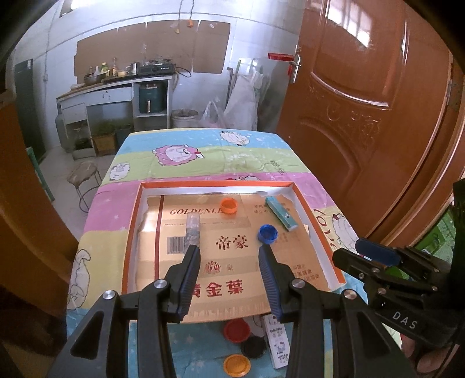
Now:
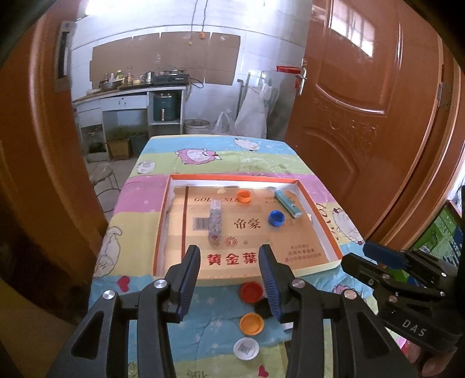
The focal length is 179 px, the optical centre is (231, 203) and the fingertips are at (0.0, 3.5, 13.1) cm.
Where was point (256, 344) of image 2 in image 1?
out of view
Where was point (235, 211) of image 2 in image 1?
[217, 226]
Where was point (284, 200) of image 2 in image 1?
[276, 209]
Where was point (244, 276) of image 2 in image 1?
[229, 310]
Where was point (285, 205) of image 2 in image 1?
[278, 215]
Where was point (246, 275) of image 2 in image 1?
[231, 309]
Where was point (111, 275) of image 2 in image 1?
[83, 308]
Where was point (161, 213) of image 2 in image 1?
[129, 233]
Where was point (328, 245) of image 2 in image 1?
[328, 263]
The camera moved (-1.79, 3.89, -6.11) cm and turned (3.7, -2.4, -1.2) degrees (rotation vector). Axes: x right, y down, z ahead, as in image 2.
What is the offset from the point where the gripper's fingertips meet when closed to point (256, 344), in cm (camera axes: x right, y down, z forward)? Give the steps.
Match in image 1: out of view, so can't triangulate
Depth ≈ 16.6 cm
Right of the camera ≈ 3.1 cm
Down from the camera ≈ 17.1 cm
From the fingertips = (right, down, depth) - fingertips = (3.1, 17.1, 16.6) - (0.0, 3.5, 13.1) = (3.1, 13.6, 3.5) cm
Between the fingers? no
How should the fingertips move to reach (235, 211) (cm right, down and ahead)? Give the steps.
Match in image 1: (217, 226)
Lens distortion: small
With the camera's turn undone = (217, 226) rotated by (-3.7, 2.4, 1.2) degrees = (224, 238)
Disparity in y = 238 - 211 = 27 px
Pixels from centre = 238 - 203 = 35 px
Depth = (focal length * move down - pixels from centre * move ahead) / disparity = (179 * 3.89 - 35 * (-6.11)) / 27 = (696.31 - (-213.85)) / 27 = 910.16 / 27 = 33.7 cm
Right of the camera = (x - centre x) * depth / focal length = (235 - 231) * 33.7 / 179 = 0.8 cm
Down from the camera = (y - centre y) * depth / focal length = (211 - 203) * 33.7 / 179 = 1.5 cm
From the fingertips = (right, down, depth) - fingertips = (0.8, 1.5, 33.7) - (0.0, 3.5, 13.1) = (0.8, -2.0, 20.6) cm
Between the fingers? no
